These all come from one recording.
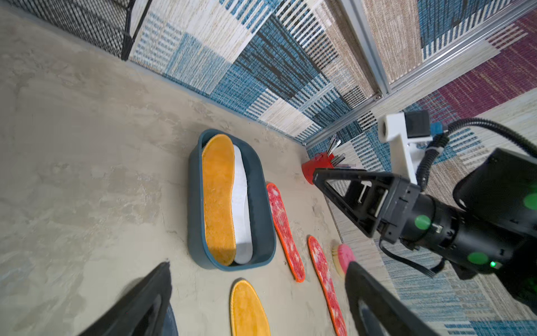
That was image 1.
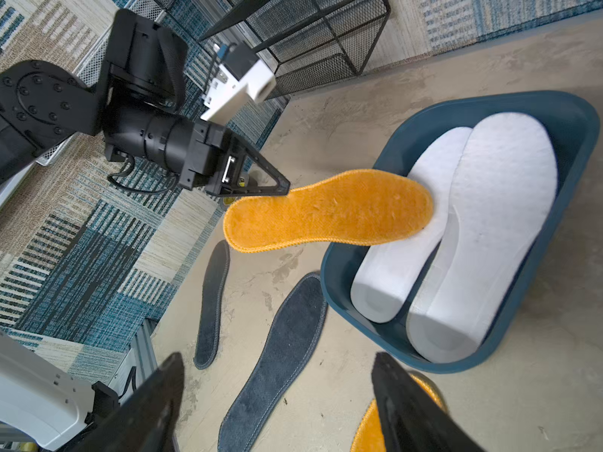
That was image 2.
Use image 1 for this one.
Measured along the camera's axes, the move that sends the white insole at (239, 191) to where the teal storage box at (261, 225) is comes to 4.9 cm right, 6.1 cm down and 3.1 cm back.
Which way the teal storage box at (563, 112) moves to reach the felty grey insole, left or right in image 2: left.
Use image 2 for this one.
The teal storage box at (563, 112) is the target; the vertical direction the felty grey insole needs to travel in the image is up.
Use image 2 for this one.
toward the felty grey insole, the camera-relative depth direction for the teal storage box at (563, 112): farther
